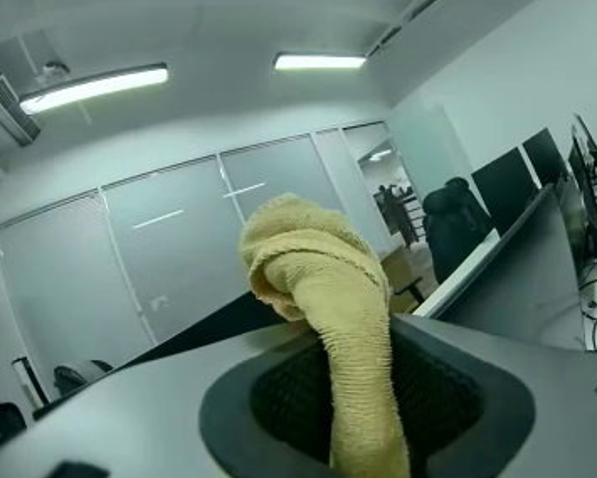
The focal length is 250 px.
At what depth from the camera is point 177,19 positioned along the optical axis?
1892 mm

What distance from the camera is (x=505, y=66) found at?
189.3 cm

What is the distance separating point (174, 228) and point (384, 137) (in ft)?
10.264

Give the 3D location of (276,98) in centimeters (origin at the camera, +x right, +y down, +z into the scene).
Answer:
(-33.1, -174.3, 290.7)

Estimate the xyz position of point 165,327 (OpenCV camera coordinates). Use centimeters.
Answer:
(-119.5, 80.5, 223.1)

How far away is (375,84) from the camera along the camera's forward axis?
360.6 centimetres

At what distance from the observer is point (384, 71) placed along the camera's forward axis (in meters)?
3.370

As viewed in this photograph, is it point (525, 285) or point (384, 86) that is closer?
point (525, 285)

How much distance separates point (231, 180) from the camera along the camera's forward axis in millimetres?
2608

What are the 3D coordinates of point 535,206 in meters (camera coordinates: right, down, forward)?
(0.221, -0.022, 0.174)

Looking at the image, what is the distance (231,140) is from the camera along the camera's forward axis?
2650 mm

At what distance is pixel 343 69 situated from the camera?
339.6 cm

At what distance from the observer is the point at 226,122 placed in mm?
2646

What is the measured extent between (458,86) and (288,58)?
7.489 ft

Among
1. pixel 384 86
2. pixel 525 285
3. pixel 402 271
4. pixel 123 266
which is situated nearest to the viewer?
pixel 525 285

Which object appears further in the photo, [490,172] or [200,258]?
[200,258]

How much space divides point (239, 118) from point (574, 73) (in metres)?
3.821

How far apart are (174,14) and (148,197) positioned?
178.4 centimetres

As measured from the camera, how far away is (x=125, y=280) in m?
2.152

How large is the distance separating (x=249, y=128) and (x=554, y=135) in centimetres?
354.5

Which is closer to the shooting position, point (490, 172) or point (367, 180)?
point (490, 172)

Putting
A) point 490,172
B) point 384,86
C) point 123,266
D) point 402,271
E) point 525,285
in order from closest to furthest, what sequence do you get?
point 525,285, point 490,172, point 123,266, point 402,271, point 384,86

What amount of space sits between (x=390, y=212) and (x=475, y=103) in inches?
74.37
